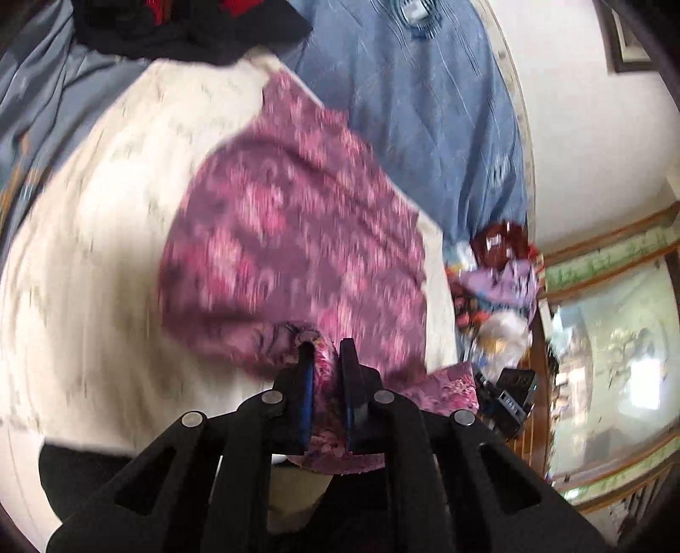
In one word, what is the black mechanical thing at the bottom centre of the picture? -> Gripper
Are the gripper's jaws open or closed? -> The gripper is partly open, with a small gap between its jaws.
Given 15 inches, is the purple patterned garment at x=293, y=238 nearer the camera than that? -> Yes
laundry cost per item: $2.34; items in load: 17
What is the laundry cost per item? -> $2.34 per item
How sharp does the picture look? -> Blurry, with visible motion blur
